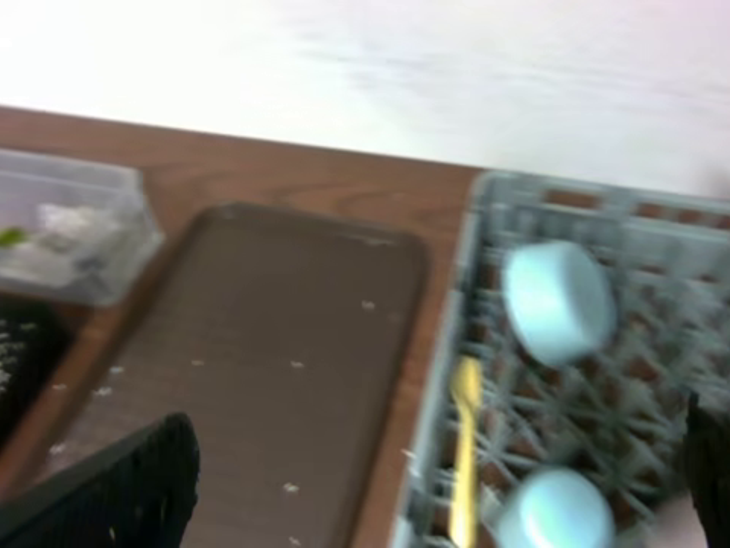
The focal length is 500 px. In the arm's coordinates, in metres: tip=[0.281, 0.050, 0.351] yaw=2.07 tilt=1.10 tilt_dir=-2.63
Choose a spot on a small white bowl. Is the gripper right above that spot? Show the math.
Small white bowl: pixel (558, 297)
Spot straight below the gripper: below the image
Gap right in the image ≈ 0.099 m
Gap up in the image ≈ 0.210 m
Image right, in the arm's axes = (cos(yaw), sin(yaw)) = (cos(2.07), sin(2.07)) = (-0.479, 0.878)
Image up, in the arm's axes = (-sin(yaw), cos(yaw)) = (-0.878, -0.479)
Move = gap right × image right + gap up × image up = 0.099 × (-0.479, 0.878) + 0.210 × (-0.878, -0.479) = (-0.232, -0.014) m
Target = tip + move = (0.281, 0.050) + (-0.232, -0.014) = (0.049, 0.036) m
Length of the move = √((-0.232)² + (-0.014)²) = 0.232 m
Lined up (within 0.02 m)? 0.232 ≥ 0.02, so no
